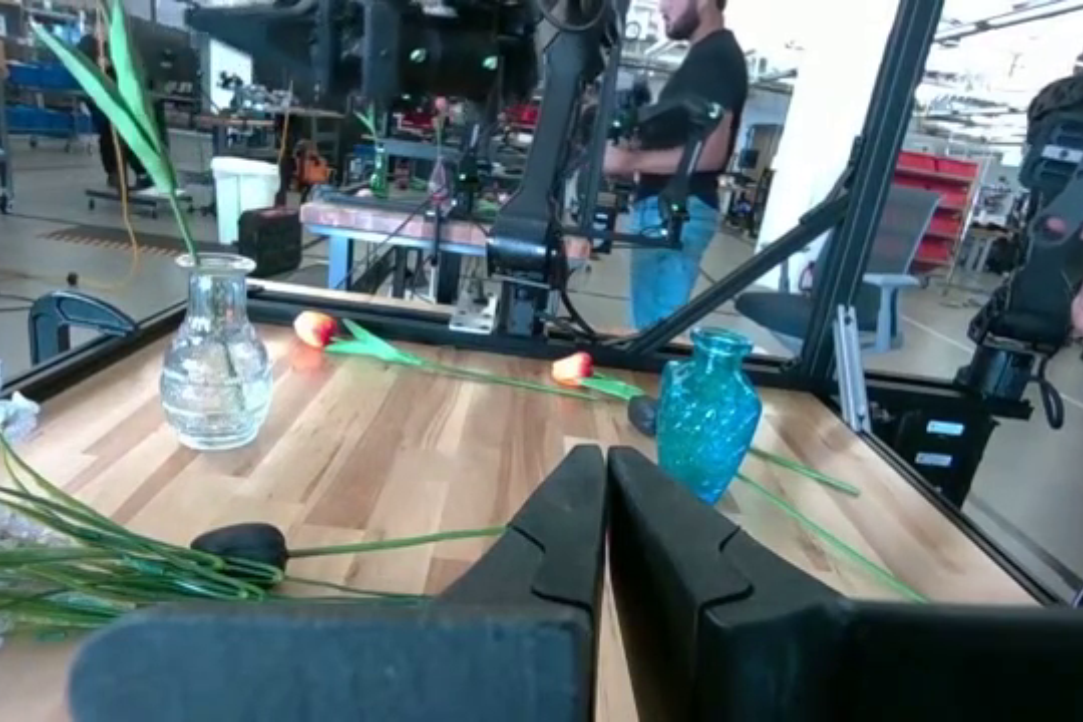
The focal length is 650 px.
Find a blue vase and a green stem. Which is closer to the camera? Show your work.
Blue vase: pixel (708, 412), depth ≈ 44.8 cm
Green stem: pixel (337, 550), depth ≈ 38.2 cm
Compare the depths: 38.2 < 44.8
Closer to the camera: green stem
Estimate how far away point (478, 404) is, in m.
0.622
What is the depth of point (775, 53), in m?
3.910
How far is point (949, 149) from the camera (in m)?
4.368
